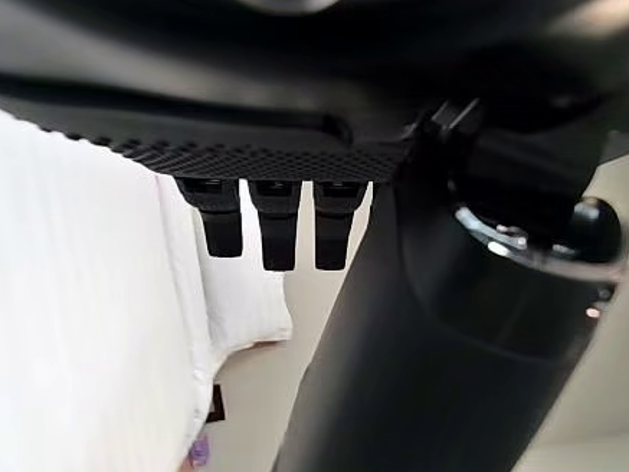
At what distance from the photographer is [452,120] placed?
0.219 ft

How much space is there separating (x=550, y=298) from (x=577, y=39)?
33 mm

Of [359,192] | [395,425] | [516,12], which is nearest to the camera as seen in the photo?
[516,12]

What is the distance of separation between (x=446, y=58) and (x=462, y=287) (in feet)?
0.103

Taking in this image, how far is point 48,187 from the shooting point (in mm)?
507

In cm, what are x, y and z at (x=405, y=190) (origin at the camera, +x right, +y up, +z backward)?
(1.5, 0.7, -7.1)

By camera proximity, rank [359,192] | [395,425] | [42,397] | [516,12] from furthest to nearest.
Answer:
[42,397]
[359,192]
[395,425]
[516,12]

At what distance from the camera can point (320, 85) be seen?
0.060 meters

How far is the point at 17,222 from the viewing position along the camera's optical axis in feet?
1.454

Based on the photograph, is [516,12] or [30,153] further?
[30,153]

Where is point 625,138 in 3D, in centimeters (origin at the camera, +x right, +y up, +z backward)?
(4.6, 1.4, -6.5)

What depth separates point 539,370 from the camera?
65 millimetres

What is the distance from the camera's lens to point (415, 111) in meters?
0.065

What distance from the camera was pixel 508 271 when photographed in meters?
0.062

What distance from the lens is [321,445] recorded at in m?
0.089

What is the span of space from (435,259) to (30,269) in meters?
0.496

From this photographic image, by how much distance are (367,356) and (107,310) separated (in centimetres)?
62.8

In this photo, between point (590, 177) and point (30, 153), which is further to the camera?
point (30, 153)

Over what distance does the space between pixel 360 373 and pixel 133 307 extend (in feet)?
2.338

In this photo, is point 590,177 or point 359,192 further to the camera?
point 359,192

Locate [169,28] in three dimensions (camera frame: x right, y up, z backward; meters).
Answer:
(-0.017, 0.025, -0.054)

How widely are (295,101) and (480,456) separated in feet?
0.213

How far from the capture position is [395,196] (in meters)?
0.073
